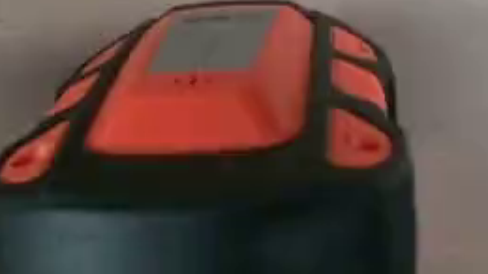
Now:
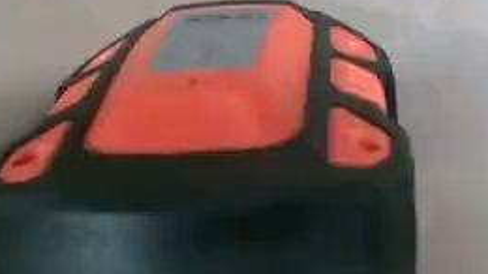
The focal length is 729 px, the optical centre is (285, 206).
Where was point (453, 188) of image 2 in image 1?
hidden
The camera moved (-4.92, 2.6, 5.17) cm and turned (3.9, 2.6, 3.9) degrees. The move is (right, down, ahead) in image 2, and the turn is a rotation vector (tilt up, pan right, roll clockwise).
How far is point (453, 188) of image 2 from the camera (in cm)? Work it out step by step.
In image 1: hidden, so can't triangulate
Estimated depth: about 20.2 cm
